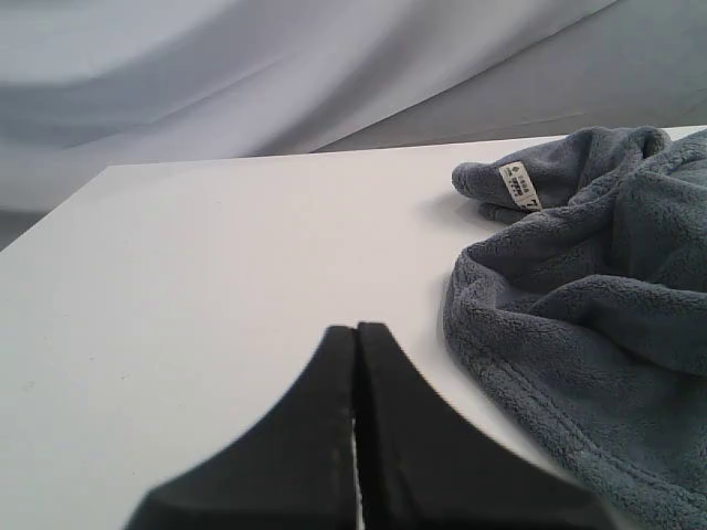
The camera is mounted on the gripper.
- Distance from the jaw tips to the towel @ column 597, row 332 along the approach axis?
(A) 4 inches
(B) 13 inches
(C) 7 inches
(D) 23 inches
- C
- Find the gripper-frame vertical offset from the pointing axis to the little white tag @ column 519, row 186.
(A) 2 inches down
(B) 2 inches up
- A
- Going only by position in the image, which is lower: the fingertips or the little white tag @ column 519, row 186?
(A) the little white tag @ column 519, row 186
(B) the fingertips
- B
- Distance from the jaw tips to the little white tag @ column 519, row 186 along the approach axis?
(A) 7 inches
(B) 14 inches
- B
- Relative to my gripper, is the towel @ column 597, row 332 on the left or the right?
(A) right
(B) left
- A
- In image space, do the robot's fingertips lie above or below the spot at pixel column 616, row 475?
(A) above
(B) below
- A
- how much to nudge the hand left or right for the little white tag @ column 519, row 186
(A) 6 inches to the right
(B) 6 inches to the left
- A
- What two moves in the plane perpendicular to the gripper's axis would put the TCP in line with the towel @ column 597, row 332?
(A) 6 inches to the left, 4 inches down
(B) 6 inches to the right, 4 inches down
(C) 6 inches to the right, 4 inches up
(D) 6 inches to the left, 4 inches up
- B
